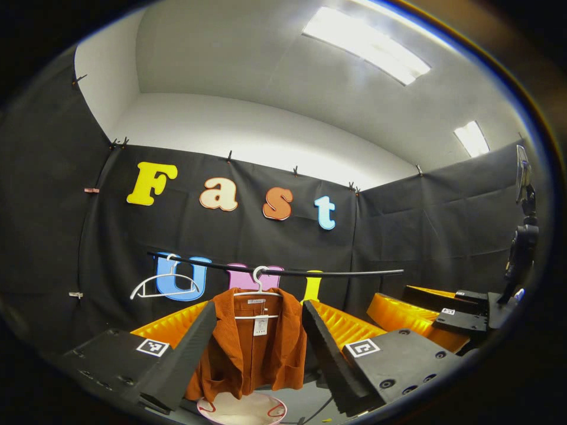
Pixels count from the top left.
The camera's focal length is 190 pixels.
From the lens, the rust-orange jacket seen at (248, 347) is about 46.7 centimeters away.
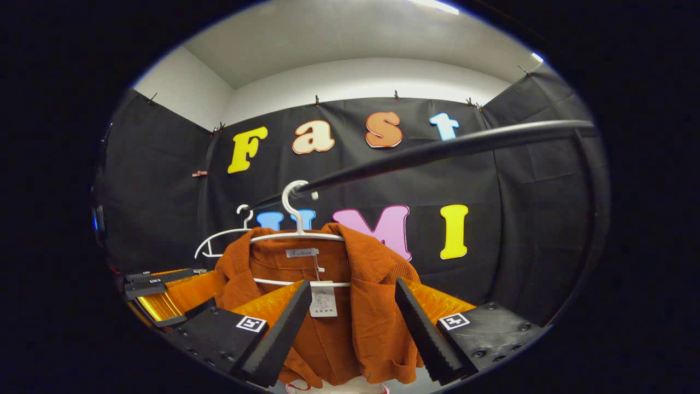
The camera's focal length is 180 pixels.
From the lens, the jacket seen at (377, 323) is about 19.7 centimeters away.
